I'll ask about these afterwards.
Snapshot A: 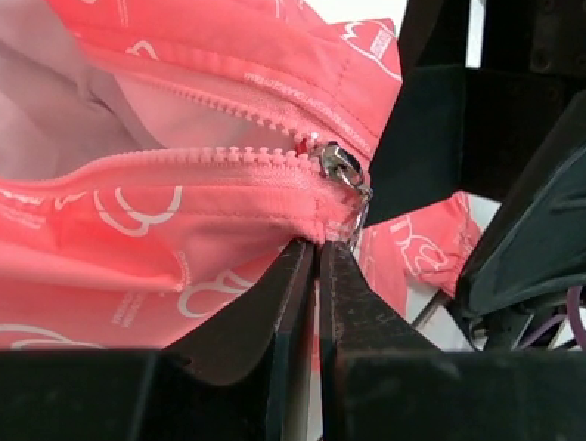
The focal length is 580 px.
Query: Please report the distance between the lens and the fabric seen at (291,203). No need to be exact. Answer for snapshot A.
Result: 6 in
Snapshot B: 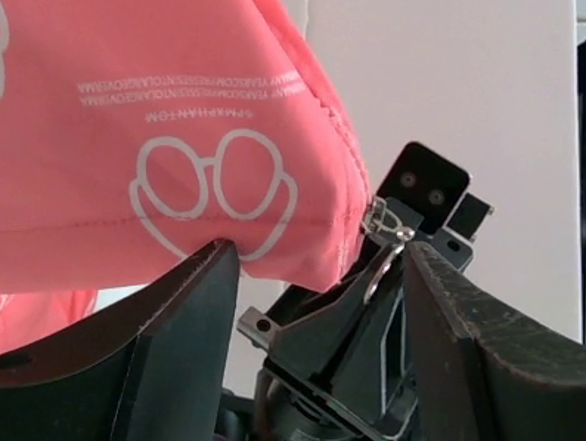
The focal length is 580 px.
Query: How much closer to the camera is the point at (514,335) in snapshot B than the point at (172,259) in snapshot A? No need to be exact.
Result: 3 in
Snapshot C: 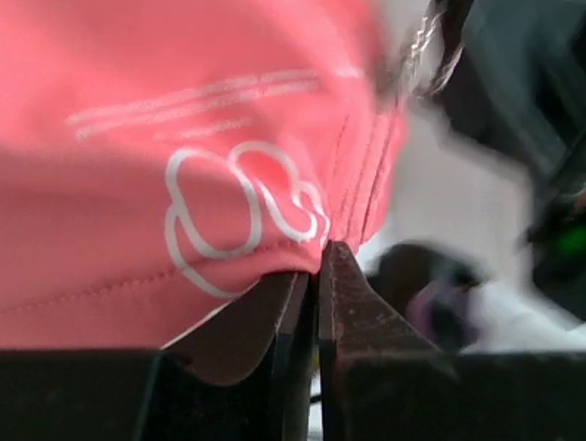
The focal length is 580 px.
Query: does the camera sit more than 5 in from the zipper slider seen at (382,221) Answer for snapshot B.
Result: yep
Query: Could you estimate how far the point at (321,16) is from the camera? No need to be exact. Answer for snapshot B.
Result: 30 in
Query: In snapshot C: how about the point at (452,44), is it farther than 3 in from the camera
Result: yep
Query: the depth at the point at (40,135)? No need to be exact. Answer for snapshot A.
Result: 12 in
